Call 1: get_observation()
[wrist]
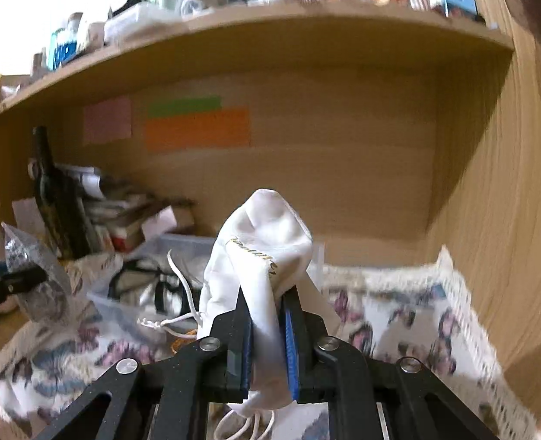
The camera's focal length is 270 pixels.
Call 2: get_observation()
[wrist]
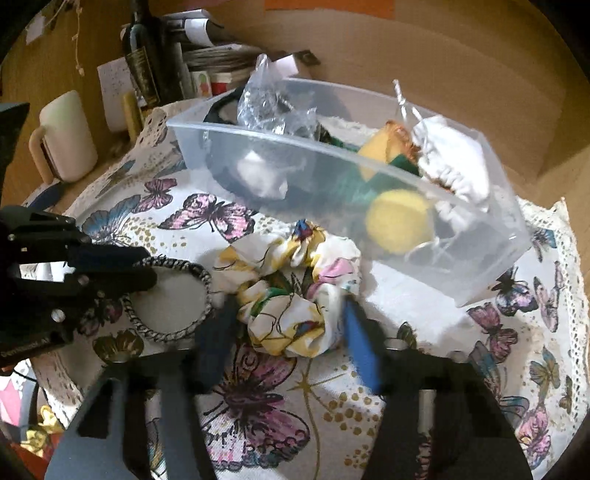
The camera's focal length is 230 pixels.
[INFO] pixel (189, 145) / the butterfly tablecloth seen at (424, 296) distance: 20.2 centimetres
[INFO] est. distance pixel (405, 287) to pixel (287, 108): 14.6 centimetres
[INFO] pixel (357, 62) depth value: 25.1 centimetres
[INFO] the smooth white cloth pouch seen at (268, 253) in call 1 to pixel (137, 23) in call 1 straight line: 23.1 centimetres
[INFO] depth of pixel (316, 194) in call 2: 13.2 centimetres
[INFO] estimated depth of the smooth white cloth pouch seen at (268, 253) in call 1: 11.6 centimetres
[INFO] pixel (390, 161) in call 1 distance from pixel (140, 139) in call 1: 45.1 centimetres
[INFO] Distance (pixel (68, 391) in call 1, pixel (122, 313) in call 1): 12.2 centimetres
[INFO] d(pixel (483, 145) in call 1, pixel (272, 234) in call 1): 28.7 centimetres
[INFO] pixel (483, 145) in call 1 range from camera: 23.2 centimetres
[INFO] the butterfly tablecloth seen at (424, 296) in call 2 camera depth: 13.0 centimetres
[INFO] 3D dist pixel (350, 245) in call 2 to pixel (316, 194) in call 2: 3.7 centimetres
